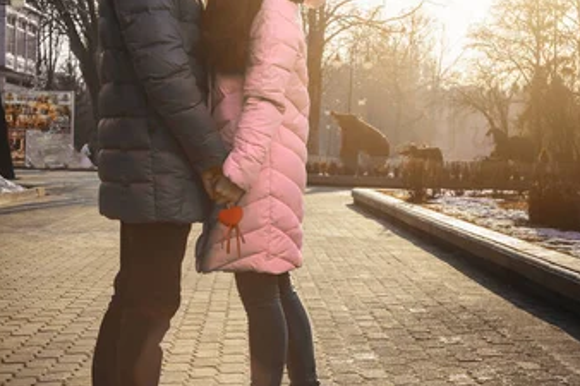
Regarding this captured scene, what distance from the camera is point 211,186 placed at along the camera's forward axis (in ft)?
12.0

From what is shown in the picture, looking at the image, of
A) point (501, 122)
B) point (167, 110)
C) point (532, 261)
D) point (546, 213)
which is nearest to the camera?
point (167, 110)

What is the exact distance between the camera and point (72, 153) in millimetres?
47391

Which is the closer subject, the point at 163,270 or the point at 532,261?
the point at 163,270

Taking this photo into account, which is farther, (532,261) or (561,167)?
(561,167)

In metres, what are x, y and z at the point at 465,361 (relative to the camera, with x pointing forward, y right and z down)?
(6.00, 0.94, 0.90)

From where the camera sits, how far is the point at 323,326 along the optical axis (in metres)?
7.15

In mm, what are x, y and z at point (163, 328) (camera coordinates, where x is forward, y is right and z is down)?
(3844, -430, 462)

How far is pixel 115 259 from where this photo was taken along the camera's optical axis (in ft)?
37.1

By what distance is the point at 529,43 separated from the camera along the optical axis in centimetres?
4799

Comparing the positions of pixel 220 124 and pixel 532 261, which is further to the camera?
pixel 532 261

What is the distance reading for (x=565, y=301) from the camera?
25.7 feet

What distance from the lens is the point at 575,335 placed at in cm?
686

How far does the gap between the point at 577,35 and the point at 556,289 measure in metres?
31.3

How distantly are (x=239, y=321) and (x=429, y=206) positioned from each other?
1175 cm

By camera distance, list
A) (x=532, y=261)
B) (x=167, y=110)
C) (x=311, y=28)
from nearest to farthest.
(x=167, y=110)
(x=532, y=261)
(x=311, y=28)

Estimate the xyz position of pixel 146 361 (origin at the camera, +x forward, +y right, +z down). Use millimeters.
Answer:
(3786, -480, 564)

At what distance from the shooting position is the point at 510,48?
49.2 meters

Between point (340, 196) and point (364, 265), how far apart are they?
1617 centimetres

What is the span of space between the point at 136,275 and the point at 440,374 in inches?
92.3

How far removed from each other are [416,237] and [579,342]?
7949 mm

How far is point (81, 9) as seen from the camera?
109 ft

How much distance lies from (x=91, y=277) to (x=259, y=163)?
20.9 feet
